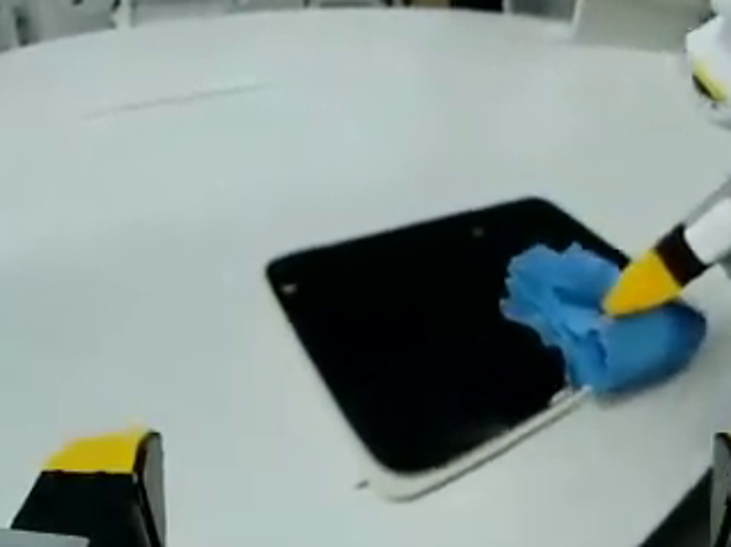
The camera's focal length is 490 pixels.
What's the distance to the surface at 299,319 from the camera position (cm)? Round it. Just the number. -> 25
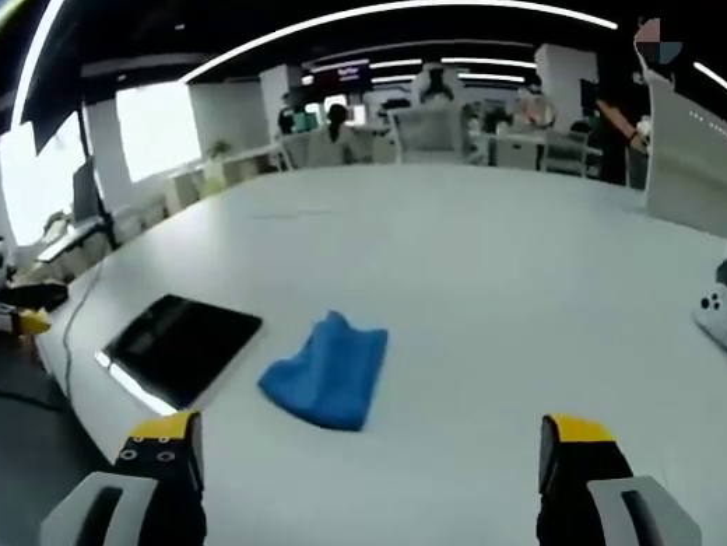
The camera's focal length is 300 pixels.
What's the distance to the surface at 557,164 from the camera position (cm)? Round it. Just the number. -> 228
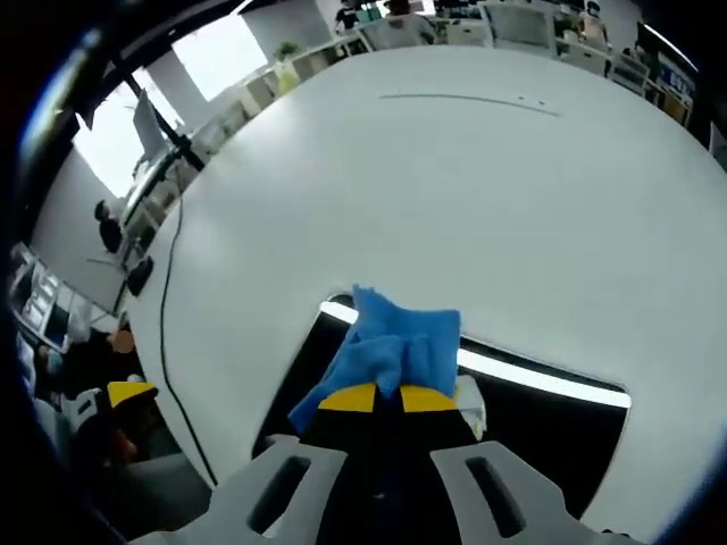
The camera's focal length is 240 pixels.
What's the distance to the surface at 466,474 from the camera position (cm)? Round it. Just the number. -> 5
